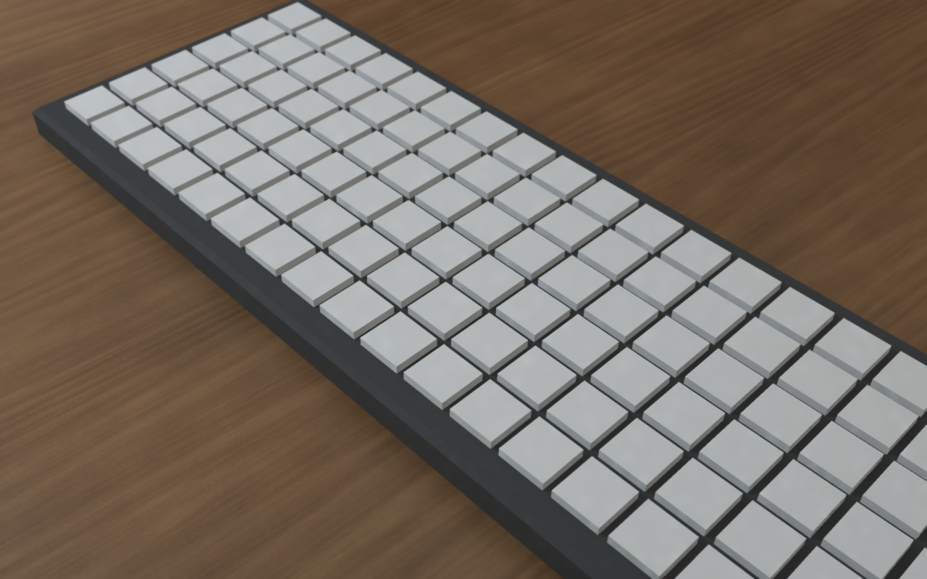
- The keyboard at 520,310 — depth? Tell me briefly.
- Looks like 324 mm.
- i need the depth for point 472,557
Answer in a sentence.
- I'd say 281 mm.
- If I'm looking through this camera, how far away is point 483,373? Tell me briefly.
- 310 mm.
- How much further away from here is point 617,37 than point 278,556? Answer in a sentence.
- It's 194 mm farther away.
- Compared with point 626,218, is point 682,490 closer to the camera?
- yep
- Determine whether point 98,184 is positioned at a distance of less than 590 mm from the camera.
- yep
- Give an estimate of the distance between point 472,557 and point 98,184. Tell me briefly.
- Around 205 mm, point to point.
